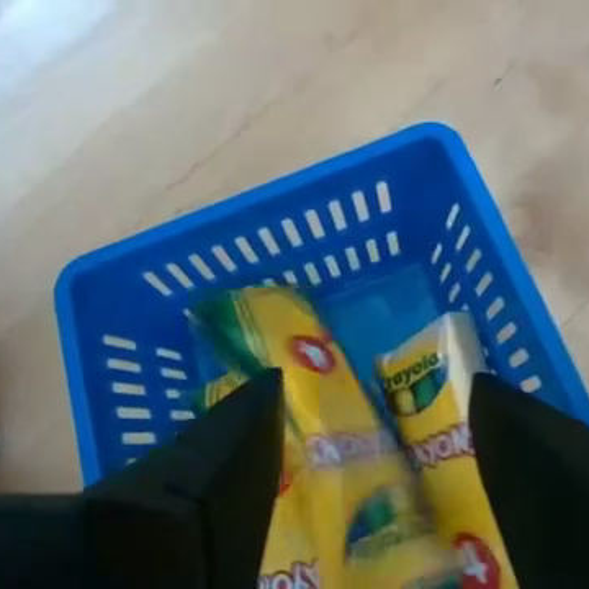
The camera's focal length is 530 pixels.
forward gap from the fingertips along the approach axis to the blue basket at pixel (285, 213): 0.033 meters
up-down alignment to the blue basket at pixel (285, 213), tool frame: 0.031 meters up
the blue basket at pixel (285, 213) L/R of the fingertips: left
